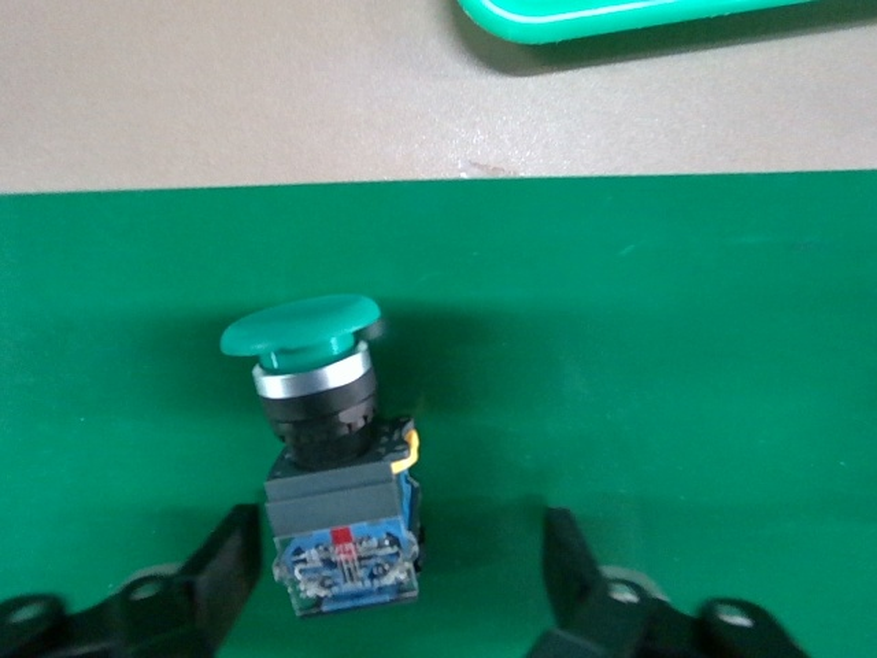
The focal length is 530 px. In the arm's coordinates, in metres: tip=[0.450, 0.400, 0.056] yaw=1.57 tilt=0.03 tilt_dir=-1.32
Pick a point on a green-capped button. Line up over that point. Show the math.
Green-capped button: pixel (296, 336)
Going straight down, the gripper lands at: (406, 524)
Error right in the image ≈ -0.020 m
Error up in the image ≈ 0.064 m
Image right, in the arm's axes = (cos(yaw), sin(yaw)) = (cos(1.57), sin(1.57)) = (0.001, 1.000)
Image up, in the arm's axes = (-sin(yaw), cos(yaw)) = (-1.000, 0.001)
Move = error right × image right + error up × image up = -0.020 × (0.001, 1.000) + 0.064 × (-1.000, 0.001) = (-0.064, -0.020) m
New position = tip + move = (0.450, 0.400) + (-0.064, -0.020) = (0.386, 0.380) m
Distance to move = √((-0.064)² + (-0.020)²) = 0.067 m
Lined up already (within 0.02 m)? 0.067 ≥ 0.02, so no
